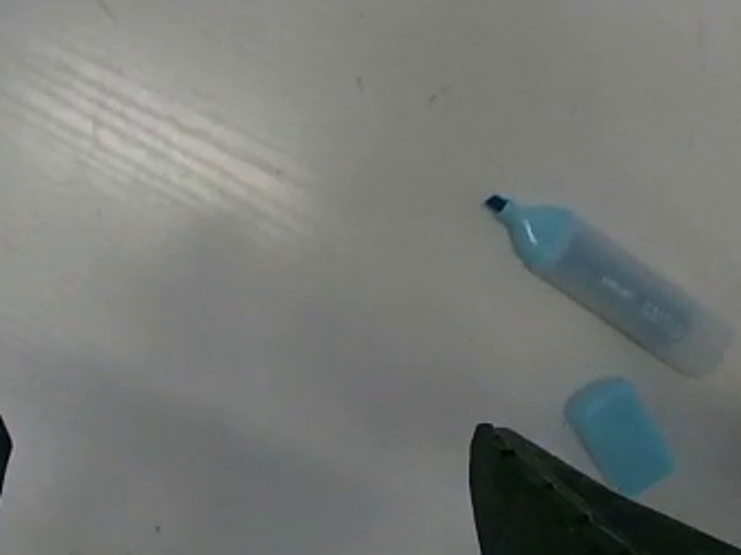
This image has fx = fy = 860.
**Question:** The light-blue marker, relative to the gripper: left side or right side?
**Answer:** Right.

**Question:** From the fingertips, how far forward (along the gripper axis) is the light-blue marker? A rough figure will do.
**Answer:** 13 cm.

